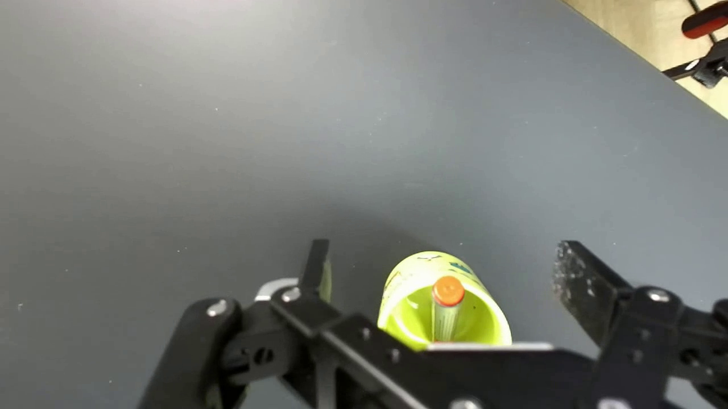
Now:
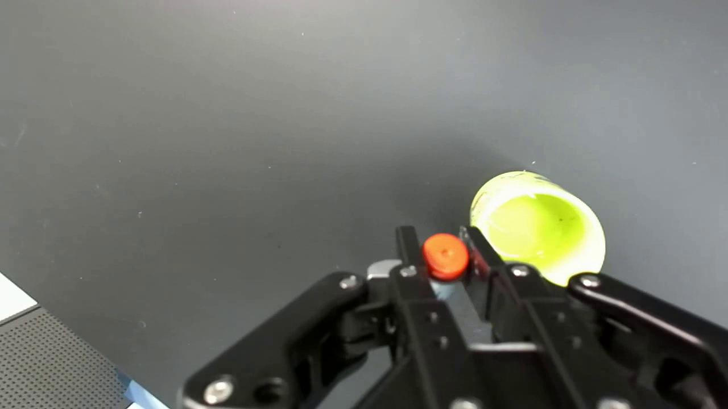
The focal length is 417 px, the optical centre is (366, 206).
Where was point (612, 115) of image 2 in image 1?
[532, 198]
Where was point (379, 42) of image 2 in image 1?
[296, 122]
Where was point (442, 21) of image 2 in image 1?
[361, 103]
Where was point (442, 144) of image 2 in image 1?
[366, 226]
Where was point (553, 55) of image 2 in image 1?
[471, 139]
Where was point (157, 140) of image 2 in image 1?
[45, 222]
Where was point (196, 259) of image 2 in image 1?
[88, 359]
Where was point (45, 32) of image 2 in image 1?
out of view
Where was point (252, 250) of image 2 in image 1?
[156, 347]
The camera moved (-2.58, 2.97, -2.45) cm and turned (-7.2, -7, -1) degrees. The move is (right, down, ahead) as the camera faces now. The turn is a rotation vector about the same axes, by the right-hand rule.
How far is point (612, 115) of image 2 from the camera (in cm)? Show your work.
In image 1: (532, 198)
Lens distortion: small
Without the rotation = (532, 198) rotated by (7.2, 7, 1) degrees = (597, 147)
Shift in y = 147 - 115 = 32 px
Pixels from centre = 147 - 206 = -59 px
Depth = (focal length * move down - pixels from centre * move ahead) / shift = (417 * 2.97 - (-59) * (-2.45)) / 32 = (1238.49 - 144.55) / 32 = 1093.94 / 32 = 34.2 cm
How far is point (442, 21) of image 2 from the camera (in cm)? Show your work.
In image 1: (361, 103)
Lens distortion: small
Without the rotation = (361, 103) rotated by (7.2, 7, 1) degrees = (415, 45)
Shift in x = 415 - 442 = -27 px
Pixels from centre = 415 - 366 = 49 px
Depth = (focal length * move right - pixels from centre * move ahead) / shift = (417 * (-2.58) - 49 * (-2.45)) / (-27) = (-1075.86 - (-120.05)) / (-27) = -955.81 / (-27) = 35.4 cm
